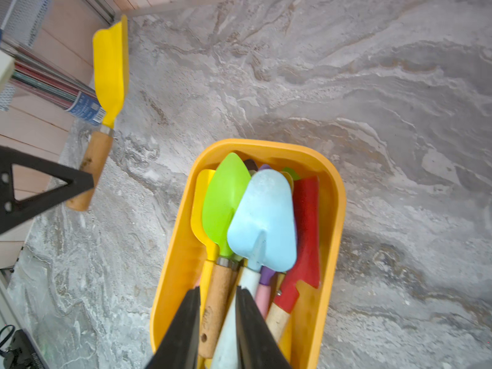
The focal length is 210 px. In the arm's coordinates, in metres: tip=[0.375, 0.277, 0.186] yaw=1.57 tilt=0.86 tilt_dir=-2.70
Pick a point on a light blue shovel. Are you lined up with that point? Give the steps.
Light blue shovel: pixel (260, 232)
Going straight down, the gripper lands at: (277, 273)
Error right in the image ≈ -0.015 m
Error up in the image ≈ 0.037 m
Image right, in the arm's axes = (cos(yaw), sin(yaw)) = (cos(1.57), sin(1.57)) = (0.001, 1.000)
Image up, in the arm's axes = (-sin(yaw), cos(yaw)) = (-1.000, 0.001)
Move = error right * image right + error up * image up = -0.015 * (0.001, 1.000) + 0.037 * (-1.000, 0.001) = (-0.037, -0.015) m
Goal = tip + move = (0.375, 0.277) + (-0.037, -0.015) = (0.338, 0.262) m
Distance to move = sqrt((-0.037)^2 + (-0.015)^2) = 0.040 m
Lined up (within 0.02 m)? 0.040 >= 0.02, so no
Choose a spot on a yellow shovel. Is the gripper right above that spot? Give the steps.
Yellow shovel: pixel (111, 40)
Going straight down, the gripper lands at: (277, 273)
Error right in the image ≈ -0.129 m
Error up in the image ≈ 0.215 m
Image right, in the arm's axes = (cos(yaw), sin(yaw)) = (cos(1.57), sin(1.57)) = (0.001, 1.000)
Image up, in the arm's axes = (-sin(yaw), cos(yaw)) = (-1.000, 0.001)
Move = error right * image right + error up * image up = -0.129 * (0.001, 1.000) + 0.215 * (-1.000, 0.001) = (-0.215, -0.129) m
Goal = tip + move = (0.375, 0.277) + (-0.215, -0.129) = (0.160, 0.148) m
Distance to move = sqrt((-0.215)^2 + (-0.129)^2) = 0.251 m
Lined up (within 0.02 m)? 0.251 >= 0.02, so no
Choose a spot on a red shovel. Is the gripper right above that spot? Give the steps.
Red shovel: pixel (303, 272)
Going straight down, the gripper lands at: (277, 273)
Error right in the image ≈ 0.025 m
Error up in the image ≈ 0.003 m
Image right, in the arm's axes = (cos(yaw), sin(yaw)) = (cos(1.57), sin(1.57)) = (0.001, 1.000)
Image up, in the arm's axes = (-sin(yaw), cos(yaw)) = (-1.000, 0.001)
Move = error right * image right + error up * image up = 0.025 * (0.001, 1.000) + 0.003 * (-1.000, 0.001) = (-0.003, 0.025) m
Goal = tip + move = (0.375, 0.277) + (-0.003, 0.025) = (0.372, 0.302) m
Distance to move = sqrt((-0.003)^2 + 0.025^2) = 0.025 m
Lined up (within 0.02 m)? 0.025 >= 0.02, so no
